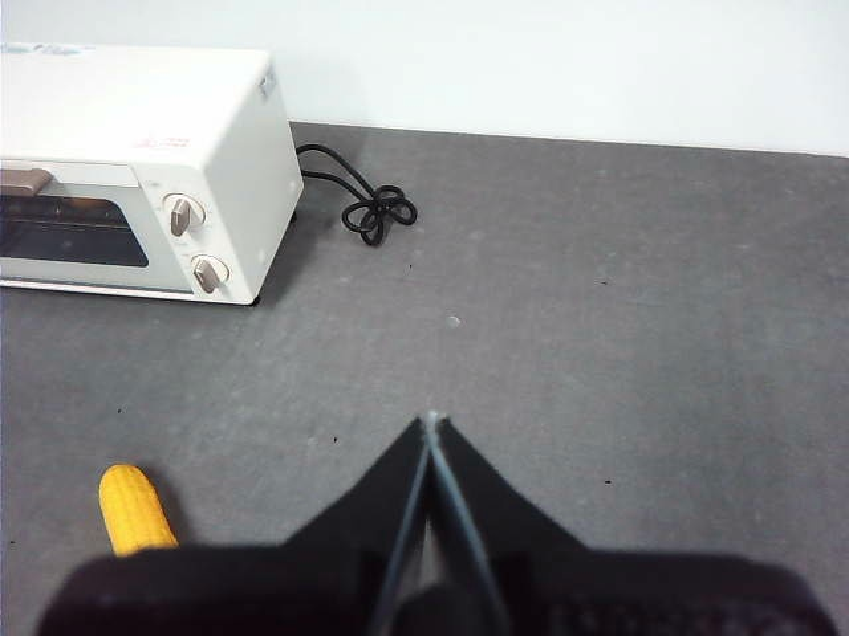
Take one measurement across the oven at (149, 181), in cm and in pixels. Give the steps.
True size ≈ 25.8 cm
Edge pixels: (146, 296), (153, 48)
Apparent size = √((153 - 146)² + (296 - 48)²) = 248 px
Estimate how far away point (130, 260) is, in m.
0.60
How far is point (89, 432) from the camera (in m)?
0.56
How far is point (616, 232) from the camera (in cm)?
73.8
